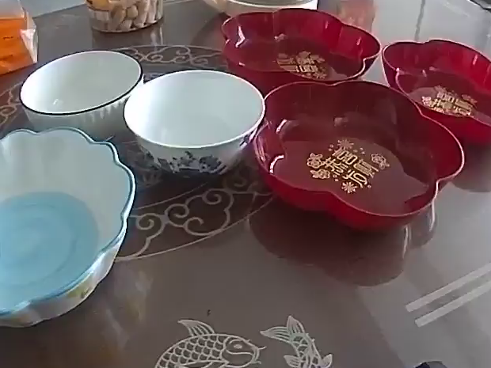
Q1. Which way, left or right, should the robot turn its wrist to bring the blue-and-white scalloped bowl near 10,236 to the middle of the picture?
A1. left

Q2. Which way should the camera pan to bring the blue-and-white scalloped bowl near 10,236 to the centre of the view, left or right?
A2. left

